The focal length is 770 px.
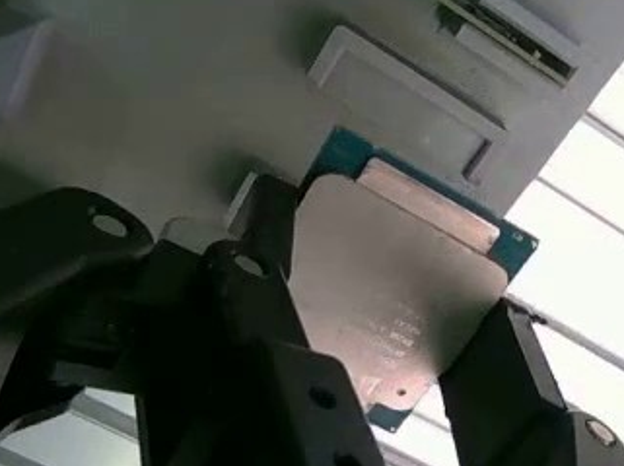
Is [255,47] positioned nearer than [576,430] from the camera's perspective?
No

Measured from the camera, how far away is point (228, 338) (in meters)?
0.09

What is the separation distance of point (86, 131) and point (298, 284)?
0.12 meters

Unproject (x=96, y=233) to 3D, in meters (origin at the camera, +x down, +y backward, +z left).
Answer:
(0.000, -0.104, 0.029)

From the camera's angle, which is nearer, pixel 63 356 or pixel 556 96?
pixel 63 356

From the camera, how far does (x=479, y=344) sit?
0.14 metres

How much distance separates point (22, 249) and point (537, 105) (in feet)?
0.55

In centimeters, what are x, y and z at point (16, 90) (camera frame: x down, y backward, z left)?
(-4.0, -22.5, 8.4)

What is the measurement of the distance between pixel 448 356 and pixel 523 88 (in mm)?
104

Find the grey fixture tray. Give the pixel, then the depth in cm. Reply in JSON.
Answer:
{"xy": [181, 26], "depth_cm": 22.1}

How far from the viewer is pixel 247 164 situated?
0.770 feet

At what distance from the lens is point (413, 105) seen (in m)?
0.21

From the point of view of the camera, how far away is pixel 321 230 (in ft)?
0.45

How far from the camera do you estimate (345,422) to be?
3.24 inches

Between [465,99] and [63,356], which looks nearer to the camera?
[63,356]

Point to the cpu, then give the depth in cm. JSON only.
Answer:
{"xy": [399, 280], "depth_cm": 14.2}

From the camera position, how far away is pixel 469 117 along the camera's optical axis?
0.22m

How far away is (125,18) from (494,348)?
0.14 metres

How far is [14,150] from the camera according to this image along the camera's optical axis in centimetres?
23.6
